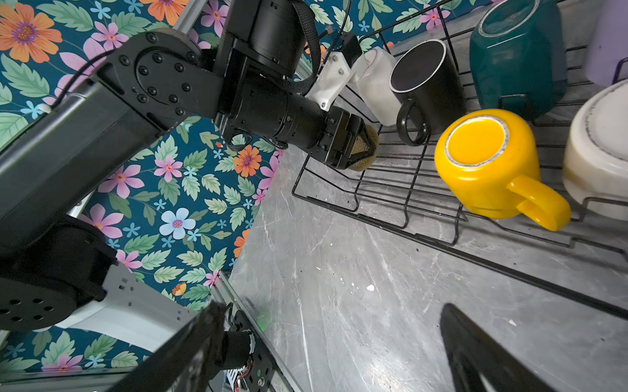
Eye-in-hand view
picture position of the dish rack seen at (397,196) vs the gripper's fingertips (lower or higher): Higher.
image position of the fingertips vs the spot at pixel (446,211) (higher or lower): Lower.
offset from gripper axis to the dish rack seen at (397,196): 12.5 centimeters right, 9.7 centimeters down.
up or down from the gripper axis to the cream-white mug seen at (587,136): Up.
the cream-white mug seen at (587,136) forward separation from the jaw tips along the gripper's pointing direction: 10.0 centimeters.
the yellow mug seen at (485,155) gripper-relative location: 14.0 centimeters right, 2.4 centimeters up, 12.3 centimeters forward.
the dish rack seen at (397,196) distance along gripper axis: 27.5 centimeters.
